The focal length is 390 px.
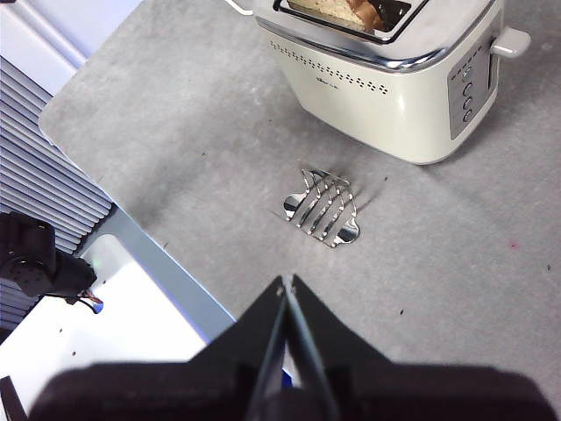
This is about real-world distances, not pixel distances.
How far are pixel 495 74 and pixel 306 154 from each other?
24.2 centimetres

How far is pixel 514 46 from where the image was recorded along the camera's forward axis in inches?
13.72

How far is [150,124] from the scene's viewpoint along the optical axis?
69.9 cm

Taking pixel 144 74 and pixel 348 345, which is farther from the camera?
pixel 144 74

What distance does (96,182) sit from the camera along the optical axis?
2.241ft

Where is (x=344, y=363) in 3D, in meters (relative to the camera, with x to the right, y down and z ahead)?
(0.011, 0.030, 0.078)

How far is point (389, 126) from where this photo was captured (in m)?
0.421

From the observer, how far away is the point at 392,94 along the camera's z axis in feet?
1.194

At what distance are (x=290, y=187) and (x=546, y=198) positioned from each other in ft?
0.957

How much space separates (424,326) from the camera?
0.402m

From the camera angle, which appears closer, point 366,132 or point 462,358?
point 462,358

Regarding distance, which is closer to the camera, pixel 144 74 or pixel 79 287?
pixel 79 287

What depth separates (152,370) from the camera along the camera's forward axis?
0.185 feet

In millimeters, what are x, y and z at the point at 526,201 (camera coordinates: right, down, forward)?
(250, -8, 416)

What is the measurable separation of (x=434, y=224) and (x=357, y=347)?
387mm

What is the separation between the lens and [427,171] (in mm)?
471

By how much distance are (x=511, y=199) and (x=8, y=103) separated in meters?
1.428
